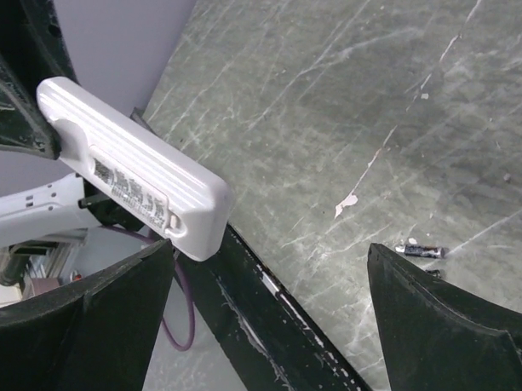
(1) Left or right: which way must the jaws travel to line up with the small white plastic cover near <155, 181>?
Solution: left
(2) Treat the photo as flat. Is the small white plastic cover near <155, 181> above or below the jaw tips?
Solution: above
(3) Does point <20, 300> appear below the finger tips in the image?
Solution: yes
